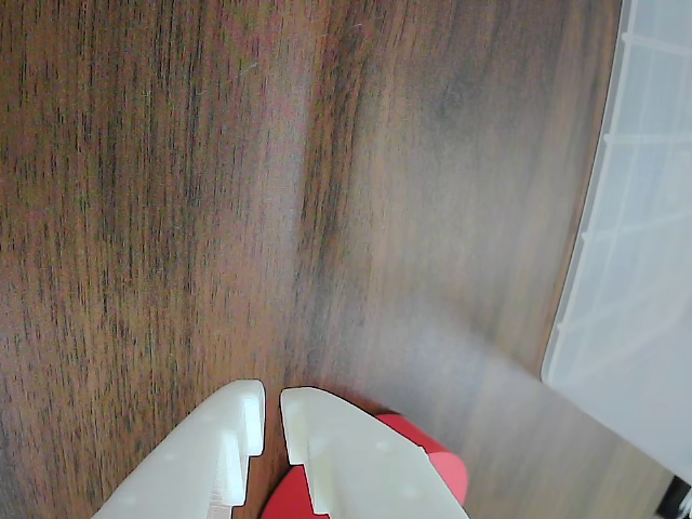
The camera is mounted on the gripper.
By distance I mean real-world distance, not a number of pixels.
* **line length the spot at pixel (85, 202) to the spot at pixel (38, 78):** 4.7 centimetres
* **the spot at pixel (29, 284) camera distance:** 10.9 centimetres
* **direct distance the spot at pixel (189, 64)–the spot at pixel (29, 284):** 11.4 centimetres
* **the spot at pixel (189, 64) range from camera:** 11.2 centimetres
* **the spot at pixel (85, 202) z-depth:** 11.0 centimetres
